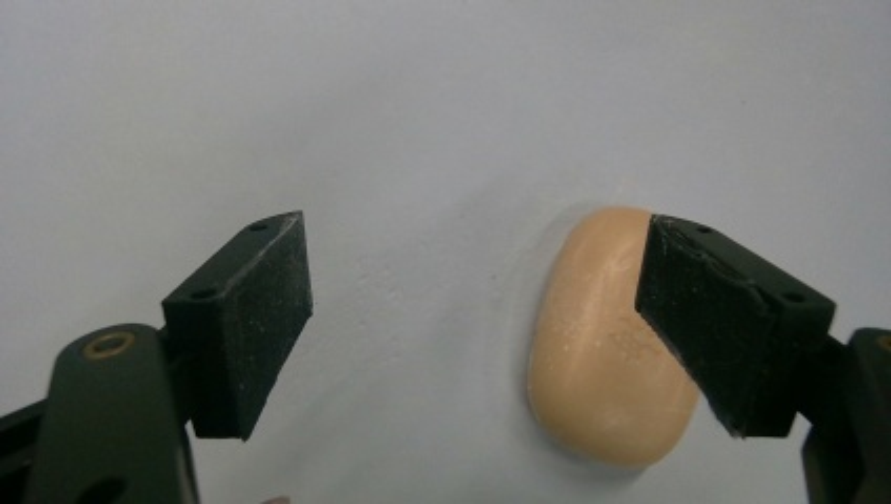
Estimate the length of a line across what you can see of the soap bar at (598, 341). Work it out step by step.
Actual span ≈ 8.1 cm
Edge pixels: (569, 234), (633, 465)
Apparent span = √((633 - 569)² + (465 - 234)²) = 240 px
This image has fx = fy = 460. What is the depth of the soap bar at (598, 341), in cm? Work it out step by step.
Depth = focal length · actual span / apparent span = 460 · 8.1 / 240 = 15.5 cm
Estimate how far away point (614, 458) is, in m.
0.146
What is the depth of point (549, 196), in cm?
19.2
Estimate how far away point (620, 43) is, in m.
0.226
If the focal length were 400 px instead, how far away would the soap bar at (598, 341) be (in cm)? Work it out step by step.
Depth = focal length · actual span / apparent span = 400 · 8.1 / 240 = 13.5 cm
